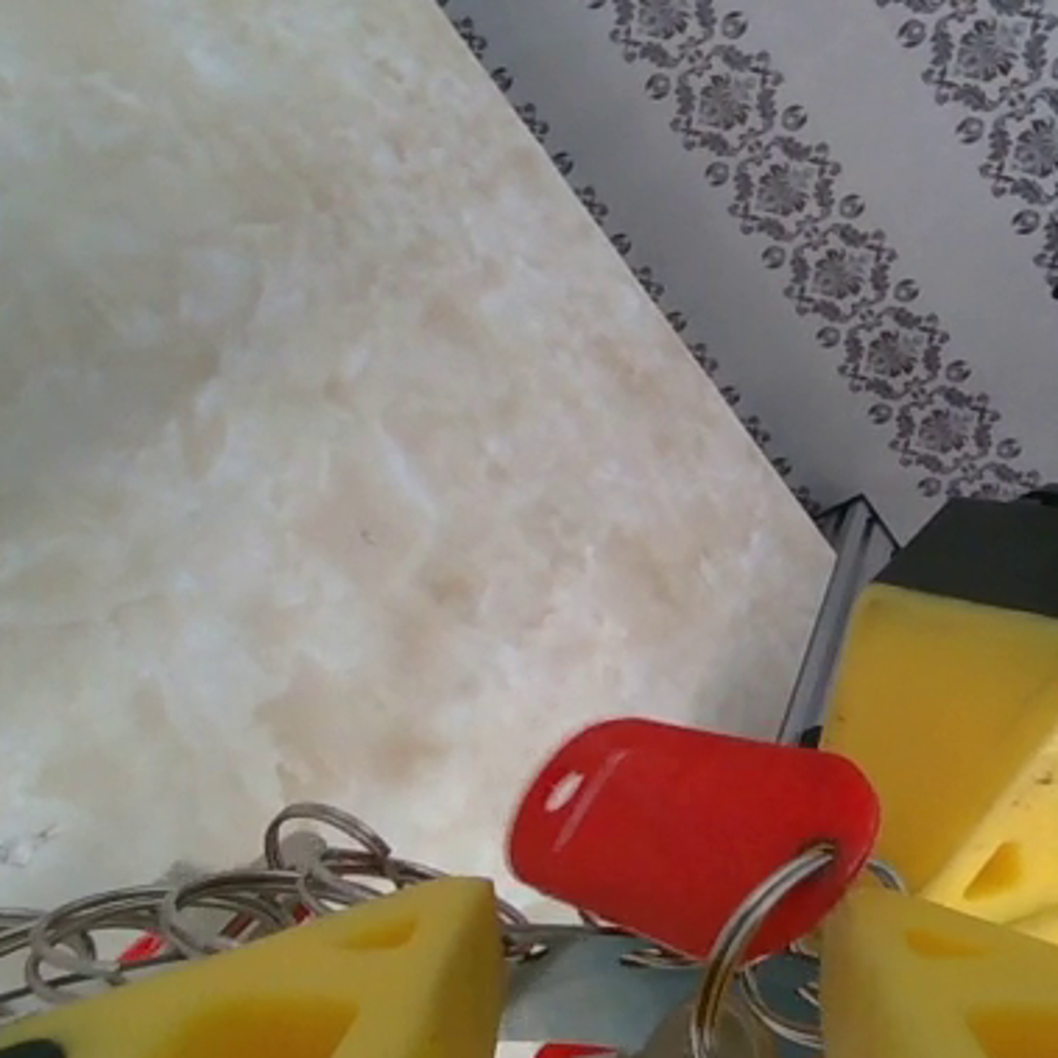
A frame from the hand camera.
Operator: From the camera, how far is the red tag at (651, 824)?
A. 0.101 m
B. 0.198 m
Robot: A
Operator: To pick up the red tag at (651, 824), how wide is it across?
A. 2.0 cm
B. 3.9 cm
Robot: A
